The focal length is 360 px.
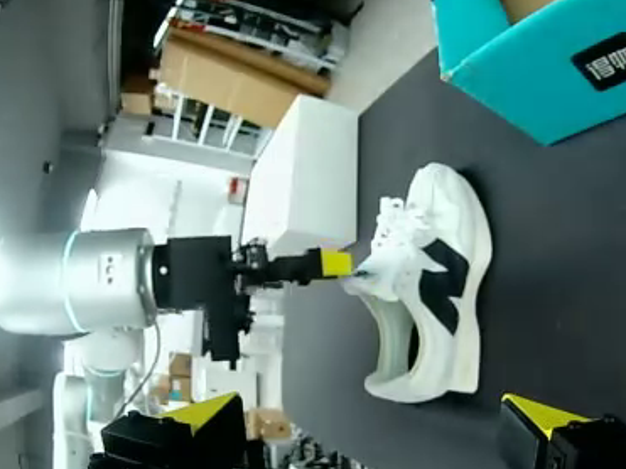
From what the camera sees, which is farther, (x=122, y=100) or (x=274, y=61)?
(x=122, y=100)

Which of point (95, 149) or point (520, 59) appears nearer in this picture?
point (520, 59)

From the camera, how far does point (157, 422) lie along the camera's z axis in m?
0.077

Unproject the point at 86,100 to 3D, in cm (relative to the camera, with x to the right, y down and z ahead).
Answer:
(-312.9, -186.9, 391.1)

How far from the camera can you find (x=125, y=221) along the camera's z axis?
177.29 inches

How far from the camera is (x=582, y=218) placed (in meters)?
0.267

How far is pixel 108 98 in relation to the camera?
437.1 cm

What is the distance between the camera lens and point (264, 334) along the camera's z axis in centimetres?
366.8

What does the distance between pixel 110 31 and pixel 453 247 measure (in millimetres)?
4657

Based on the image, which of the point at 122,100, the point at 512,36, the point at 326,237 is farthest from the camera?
the point at 122,100

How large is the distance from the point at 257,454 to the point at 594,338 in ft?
8.382

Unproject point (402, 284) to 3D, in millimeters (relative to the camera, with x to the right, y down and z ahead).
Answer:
(91, 51, 354)

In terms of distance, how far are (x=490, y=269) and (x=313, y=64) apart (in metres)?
3.551

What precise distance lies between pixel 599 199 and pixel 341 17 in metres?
3.887

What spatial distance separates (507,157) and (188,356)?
14.529 feet

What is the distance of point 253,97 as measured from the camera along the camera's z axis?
137.68 inches

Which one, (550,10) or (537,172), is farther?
(537,172)

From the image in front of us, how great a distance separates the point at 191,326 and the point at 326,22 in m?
3.878

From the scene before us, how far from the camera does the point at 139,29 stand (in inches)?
160.14

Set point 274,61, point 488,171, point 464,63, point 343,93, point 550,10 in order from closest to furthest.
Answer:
point 550,10, point 464,63, point 488,171, point 343,93, point 274,61

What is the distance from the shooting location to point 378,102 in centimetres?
70.2

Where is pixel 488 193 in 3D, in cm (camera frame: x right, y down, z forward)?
(20.7, -5.4, 38.9)

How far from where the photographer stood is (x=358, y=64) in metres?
2.857
